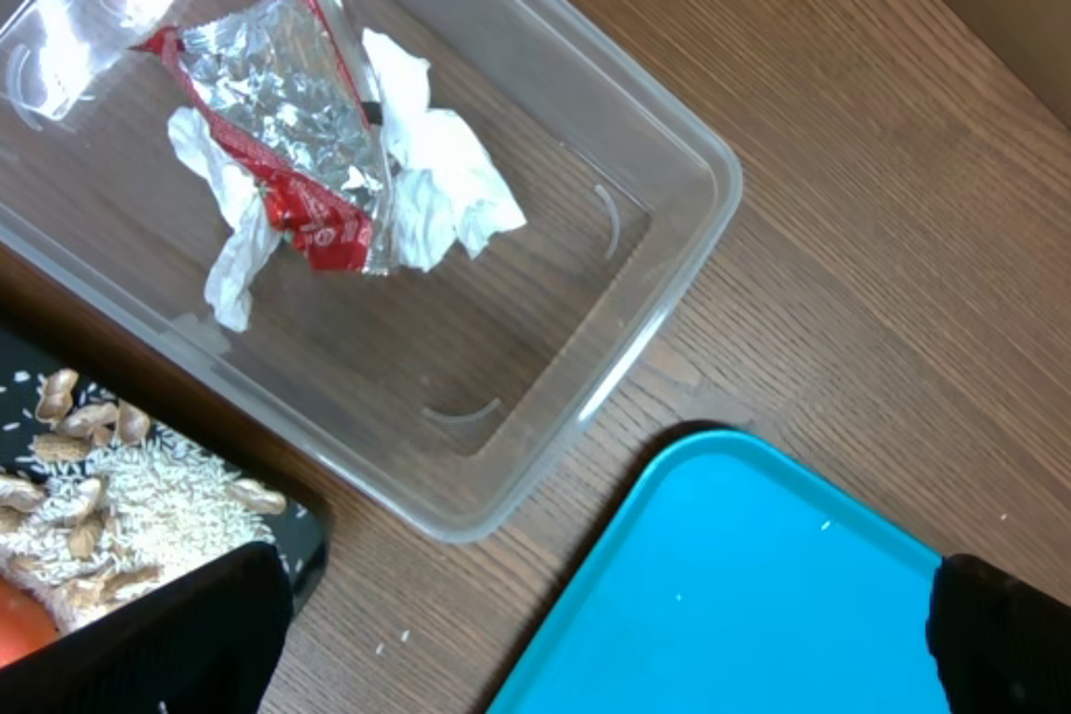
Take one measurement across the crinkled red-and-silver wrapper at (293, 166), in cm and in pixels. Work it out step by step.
True span ≈ 10.6 cm
Endpoints: (239, 12), (329, 267)
Span in pixels = √((329 − 239)² + (267 − 12)²) = 270 px
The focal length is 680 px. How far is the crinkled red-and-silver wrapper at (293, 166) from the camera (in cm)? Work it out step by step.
Distance from the camera = focal length × true span / span in pixels = 680 × 10.6 / 270 = 26.7 cm
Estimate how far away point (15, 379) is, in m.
0.306
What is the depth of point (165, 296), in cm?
31.9
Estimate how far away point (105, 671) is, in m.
0.062
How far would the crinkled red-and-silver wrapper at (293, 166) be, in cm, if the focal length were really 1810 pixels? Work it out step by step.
Distance from the camera = focal length × true span / span in pixels = 1810 × 10.6 / 270 = 71.1 cm
